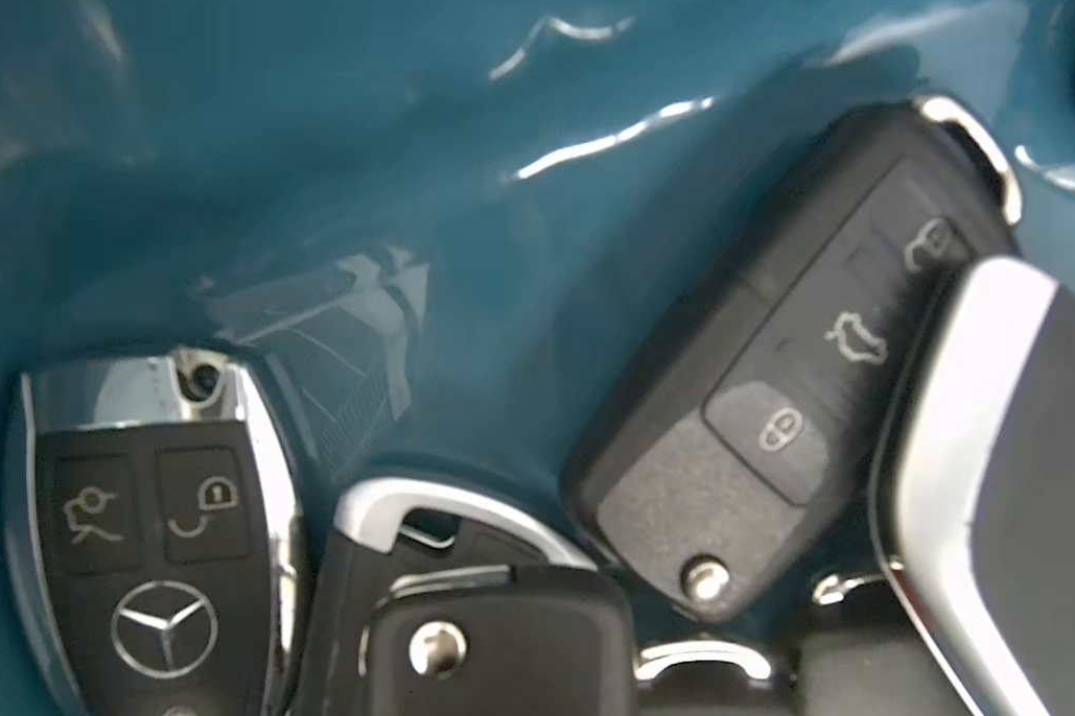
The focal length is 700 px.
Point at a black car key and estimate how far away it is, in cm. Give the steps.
Pixel: (154, 529)
Endpoints: (30, 640), (299, 609)
Span in pixels = sqrt((299 - 30)**2 + (640 - 609)**2) = 271 px
Actual span ~ 3.3 cm
Distance = focal length * actual span / span in pixels = 700 * 3.3 / 271 = 8.5 cm
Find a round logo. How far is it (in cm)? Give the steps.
Pixel: (161, 625)
Endpoints: (112, 629), (217, 629)
Span in pixels = 217 - 112 = 105 px
Actual span ~ 1.3 cm
Distance = focal length * actual span / span in pixels = 700 * 1.3 / 105 = 8.7 cm
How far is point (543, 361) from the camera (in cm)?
9.9
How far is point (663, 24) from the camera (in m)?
0.08
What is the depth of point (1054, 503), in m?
0.08
